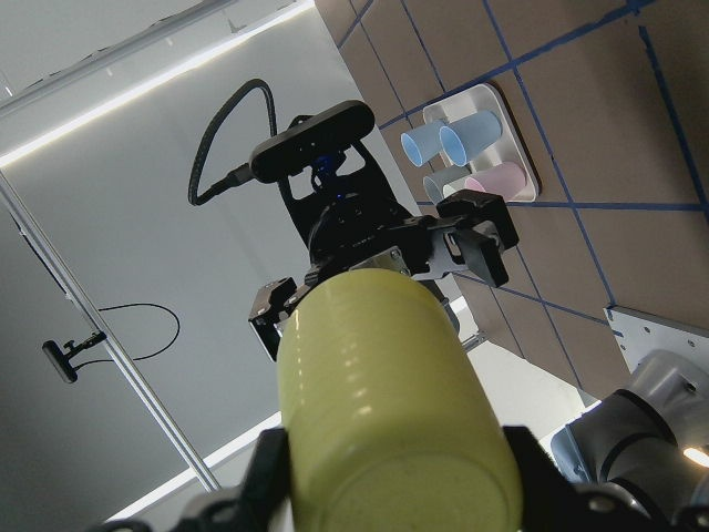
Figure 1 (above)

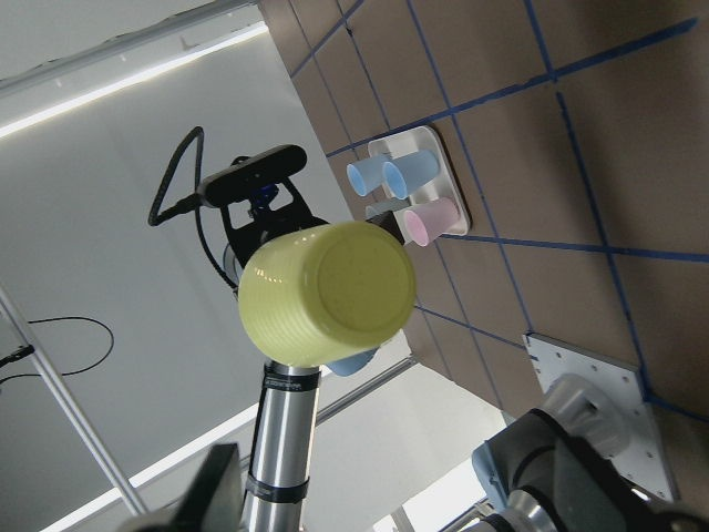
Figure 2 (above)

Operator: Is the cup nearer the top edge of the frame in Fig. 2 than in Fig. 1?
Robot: no
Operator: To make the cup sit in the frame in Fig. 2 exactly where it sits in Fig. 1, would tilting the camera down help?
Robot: yes
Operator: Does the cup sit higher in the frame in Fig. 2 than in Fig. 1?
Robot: no
